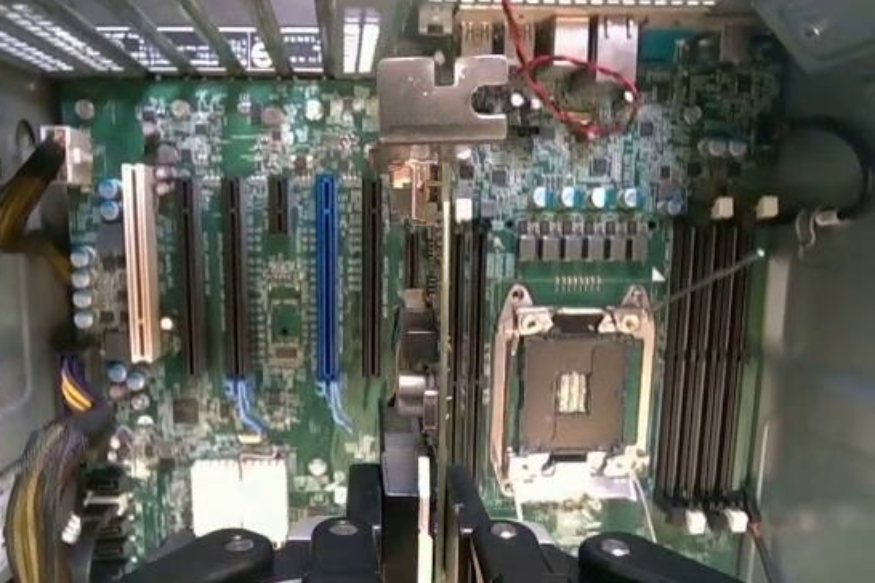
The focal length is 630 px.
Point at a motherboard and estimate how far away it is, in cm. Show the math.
Pixel: (263, 284)
Endpoints: (72, 293), (761, 300)
Span in pixels = √((761 − 72)² + (300 − 293)²) = 689 px
Physical span ≈ 31.7 cm
Depth = focal length × physical span / span in pixels = 630 × 31.7 / 689 = 29.0 cm
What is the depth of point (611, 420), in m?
0.299
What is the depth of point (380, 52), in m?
0.232
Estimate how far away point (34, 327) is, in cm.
26.6
